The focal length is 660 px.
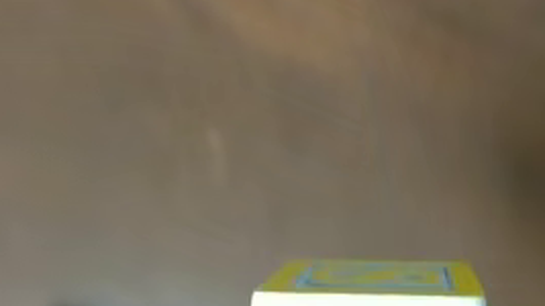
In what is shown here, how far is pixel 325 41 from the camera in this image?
32.1 cm

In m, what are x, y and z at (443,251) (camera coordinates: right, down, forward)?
(0.078, 0.045, 0.291)

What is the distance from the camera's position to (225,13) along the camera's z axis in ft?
1.08

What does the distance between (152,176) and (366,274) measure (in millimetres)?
229

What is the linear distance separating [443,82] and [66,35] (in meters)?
0.18

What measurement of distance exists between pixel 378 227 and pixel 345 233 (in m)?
0.01

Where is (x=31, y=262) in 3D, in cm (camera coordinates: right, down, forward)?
(-10.7, 5.0, 31.0)

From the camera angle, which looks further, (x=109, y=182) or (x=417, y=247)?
(x=109, y=182)

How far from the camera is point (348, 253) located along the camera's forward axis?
295 millimetres

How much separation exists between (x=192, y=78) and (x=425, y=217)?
12.8cm

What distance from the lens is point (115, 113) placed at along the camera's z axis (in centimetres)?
32.4

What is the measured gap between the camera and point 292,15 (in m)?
0.33

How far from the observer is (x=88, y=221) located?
0.31 m

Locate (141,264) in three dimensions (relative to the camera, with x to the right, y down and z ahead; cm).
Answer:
(-5.7, 5.0, 30.4)

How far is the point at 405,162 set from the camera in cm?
30.3

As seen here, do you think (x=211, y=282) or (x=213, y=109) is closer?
(x=211, y=282)

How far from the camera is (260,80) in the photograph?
320mm

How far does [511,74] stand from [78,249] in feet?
0.71

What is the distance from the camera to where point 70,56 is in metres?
0.33

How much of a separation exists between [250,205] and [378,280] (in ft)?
0.71
